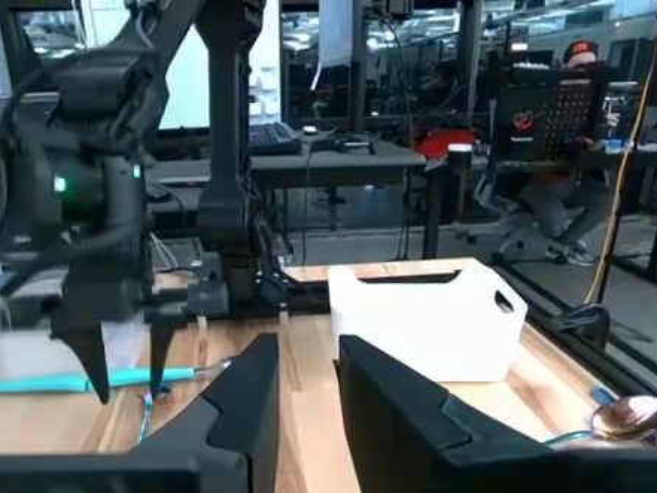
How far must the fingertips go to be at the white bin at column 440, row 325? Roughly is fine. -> roughly 40 centimeters
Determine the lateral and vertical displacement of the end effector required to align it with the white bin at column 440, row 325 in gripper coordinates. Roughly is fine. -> right 16 centimeters and down 16 centimeters
